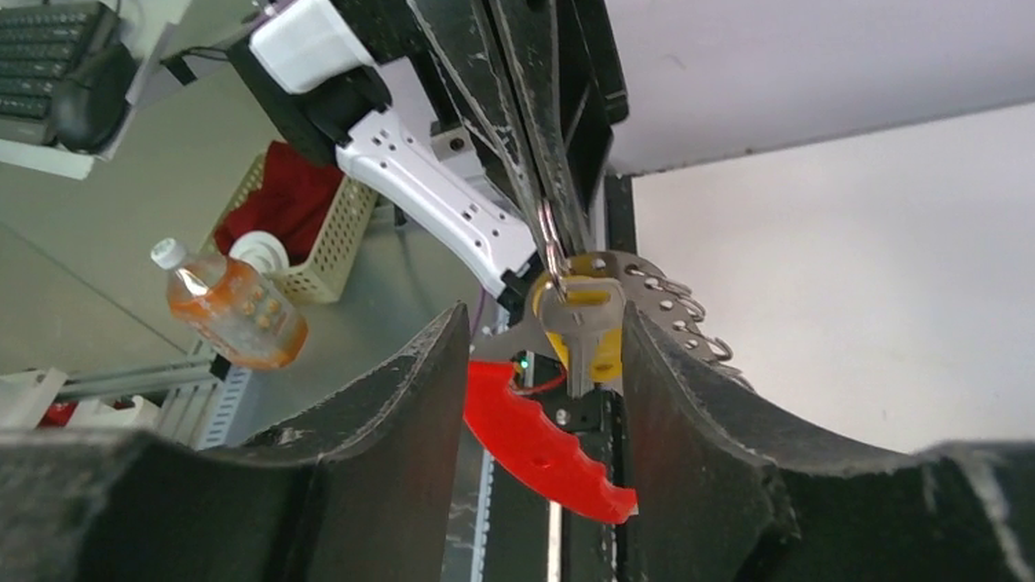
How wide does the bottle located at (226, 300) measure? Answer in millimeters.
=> 91 mm
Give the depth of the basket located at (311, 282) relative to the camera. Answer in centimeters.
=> 75.1 cm
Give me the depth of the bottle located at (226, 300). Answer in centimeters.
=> 64.5 cm
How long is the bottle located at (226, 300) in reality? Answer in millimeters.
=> 199 mm
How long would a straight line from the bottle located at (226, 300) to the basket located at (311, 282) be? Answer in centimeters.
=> 11.9 cm
